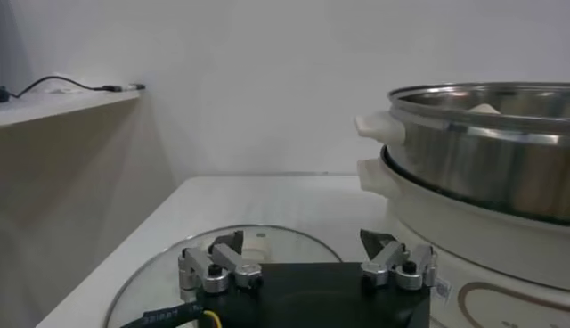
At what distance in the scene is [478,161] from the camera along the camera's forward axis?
0.228m

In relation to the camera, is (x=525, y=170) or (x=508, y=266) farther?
(x=508, y=266)

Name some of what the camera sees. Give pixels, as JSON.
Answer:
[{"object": "glass lid", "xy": [170, 268]}]

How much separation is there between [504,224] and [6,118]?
568 millimetres

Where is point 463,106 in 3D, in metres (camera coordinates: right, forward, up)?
(0.254, 0.416, 0.089)

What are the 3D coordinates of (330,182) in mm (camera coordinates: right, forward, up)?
(102, 660, -30)

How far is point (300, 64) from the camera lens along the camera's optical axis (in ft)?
2.060

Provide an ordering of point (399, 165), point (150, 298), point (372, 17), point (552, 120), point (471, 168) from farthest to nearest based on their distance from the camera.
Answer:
1. point (372, 17)
2. point (150, 298)
3. point (399, 165)
4. point (471, 168)
5. point (552, 120)

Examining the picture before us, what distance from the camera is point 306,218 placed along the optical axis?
51.5 centimetres

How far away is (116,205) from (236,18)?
559 millimetres

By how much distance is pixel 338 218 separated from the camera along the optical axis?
510 mm

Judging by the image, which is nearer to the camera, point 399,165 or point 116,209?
point 399,165

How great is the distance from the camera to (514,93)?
40.9 centimetres

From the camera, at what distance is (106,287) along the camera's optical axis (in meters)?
0.374

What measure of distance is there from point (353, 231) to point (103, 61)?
64.9cm

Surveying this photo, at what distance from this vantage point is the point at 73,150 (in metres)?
0.721

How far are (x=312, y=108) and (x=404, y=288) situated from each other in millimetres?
542

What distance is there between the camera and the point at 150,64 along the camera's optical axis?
652 mm
